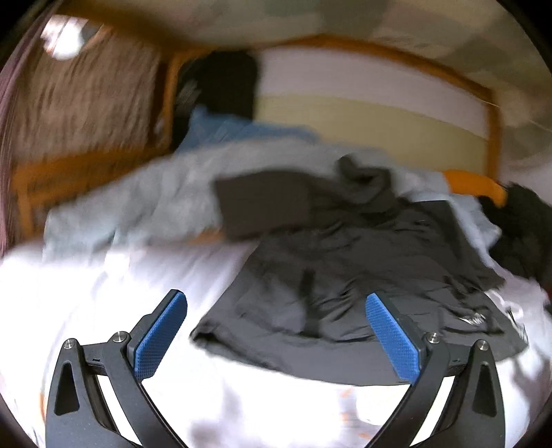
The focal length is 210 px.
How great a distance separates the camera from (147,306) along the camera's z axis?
27.3 centimetres

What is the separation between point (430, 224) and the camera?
1.612 ft

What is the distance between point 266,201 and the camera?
56.6 centimetres

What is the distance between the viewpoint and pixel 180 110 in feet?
3.227

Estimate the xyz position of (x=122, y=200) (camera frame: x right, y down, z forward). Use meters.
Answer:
(-0.433, -0.083, 0.485)

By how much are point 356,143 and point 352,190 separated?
1.818 ft

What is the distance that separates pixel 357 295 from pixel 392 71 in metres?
1.154

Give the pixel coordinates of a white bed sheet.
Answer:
(86, 293)

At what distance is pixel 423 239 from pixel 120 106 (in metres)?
1.289

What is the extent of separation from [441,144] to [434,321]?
1082mm

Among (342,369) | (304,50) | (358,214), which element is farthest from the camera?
(304,50)

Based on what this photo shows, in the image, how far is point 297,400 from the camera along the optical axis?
17.0cm

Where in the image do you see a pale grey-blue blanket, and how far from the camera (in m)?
[145,196], 0.548 m

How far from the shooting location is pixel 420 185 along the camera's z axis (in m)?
0.652

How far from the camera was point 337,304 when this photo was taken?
0.322m

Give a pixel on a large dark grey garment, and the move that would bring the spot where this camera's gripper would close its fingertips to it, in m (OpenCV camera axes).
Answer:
(345,276), offset (0.145, 0.060, 0.281)

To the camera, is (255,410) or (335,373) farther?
(335,373)

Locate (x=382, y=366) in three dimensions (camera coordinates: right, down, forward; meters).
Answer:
(0.134, 0.170, 0.200)

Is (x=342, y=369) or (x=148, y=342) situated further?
(x=342, y=369)

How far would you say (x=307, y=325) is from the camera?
0.252 m
